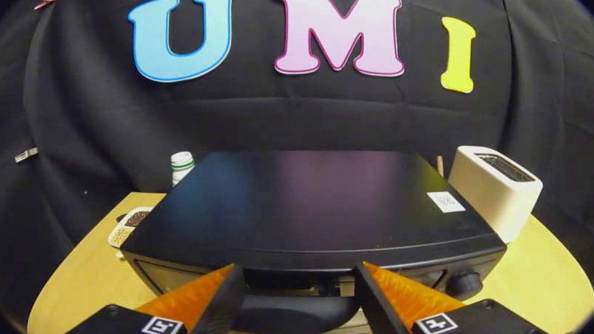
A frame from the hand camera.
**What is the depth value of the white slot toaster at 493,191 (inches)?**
approximately 13.4 inches

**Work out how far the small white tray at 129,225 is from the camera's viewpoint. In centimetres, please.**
approximately 42.3 centimetres

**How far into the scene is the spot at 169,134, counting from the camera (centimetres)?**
approximately 64.2 centimetres

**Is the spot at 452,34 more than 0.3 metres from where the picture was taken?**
yes

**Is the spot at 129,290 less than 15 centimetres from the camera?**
no

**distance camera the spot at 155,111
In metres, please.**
approximately 0.608 metres

